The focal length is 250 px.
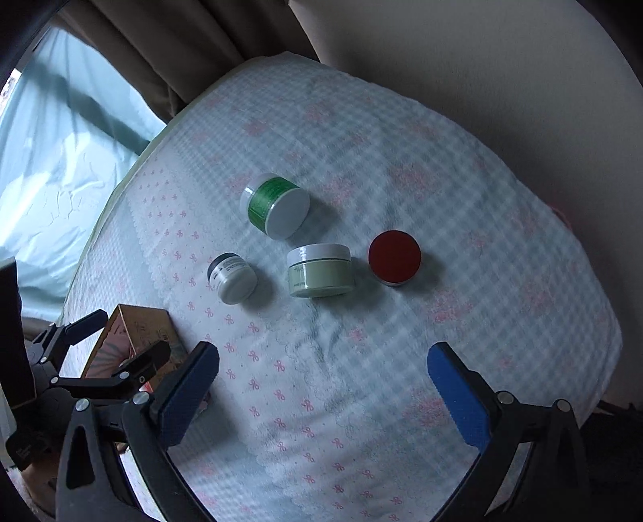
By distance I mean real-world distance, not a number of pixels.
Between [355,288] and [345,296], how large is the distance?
13 millimetres

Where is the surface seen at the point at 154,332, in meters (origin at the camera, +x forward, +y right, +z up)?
(0.297, -0.247, -0.086)

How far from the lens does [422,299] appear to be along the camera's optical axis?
25.0 centimetres

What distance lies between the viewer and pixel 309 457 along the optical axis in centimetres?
24.9

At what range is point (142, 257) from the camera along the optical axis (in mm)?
401

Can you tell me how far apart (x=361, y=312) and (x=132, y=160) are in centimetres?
100.5

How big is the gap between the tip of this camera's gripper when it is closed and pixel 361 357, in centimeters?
14.9

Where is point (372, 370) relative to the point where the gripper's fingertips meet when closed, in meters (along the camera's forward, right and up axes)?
(0.123, 0.055, -0.069)

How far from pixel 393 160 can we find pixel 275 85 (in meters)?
0.320

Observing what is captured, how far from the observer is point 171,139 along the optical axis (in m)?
0.448

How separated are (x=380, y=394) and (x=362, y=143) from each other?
1.044ft

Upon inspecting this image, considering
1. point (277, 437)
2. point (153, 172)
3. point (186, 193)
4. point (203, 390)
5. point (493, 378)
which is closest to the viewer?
point (203, 390)

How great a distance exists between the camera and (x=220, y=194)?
1.188ft

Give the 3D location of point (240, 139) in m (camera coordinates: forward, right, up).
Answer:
(0.374, -0.144, 0.240)

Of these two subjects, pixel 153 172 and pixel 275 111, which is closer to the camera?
pixel 275 111

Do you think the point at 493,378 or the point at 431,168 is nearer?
the point at 493,378

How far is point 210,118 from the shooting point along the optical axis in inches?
16.47

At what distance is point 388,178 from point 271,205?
0.148 m

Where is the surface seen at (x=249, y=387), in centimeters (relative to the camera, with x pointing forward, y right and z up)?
(29.3, -9.5, -14.9)

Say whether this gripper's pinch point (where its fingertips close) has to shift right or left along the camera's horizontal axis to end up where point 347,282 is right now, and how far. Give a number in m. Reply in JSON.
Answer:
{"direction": "right", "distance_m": 0.025}

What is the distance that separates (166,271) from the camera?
0.369m

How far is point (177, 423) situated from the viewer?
68 mm

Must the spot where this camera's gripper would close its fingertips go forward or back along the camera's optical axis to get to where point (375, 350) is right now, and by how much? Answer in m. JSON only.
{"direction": "forward", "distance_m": 0.127}

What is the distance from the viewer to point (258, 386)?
28.9 cm

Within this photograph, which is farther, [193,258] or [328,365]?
[193,258]

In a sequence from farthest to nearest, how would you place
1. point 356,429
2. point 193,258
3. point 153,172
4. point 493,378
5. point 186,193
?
point 153,172, point 186,193, point 193,258, point 356,429, point 493,378

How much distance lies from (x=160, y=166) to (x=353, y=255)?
49.2 cm
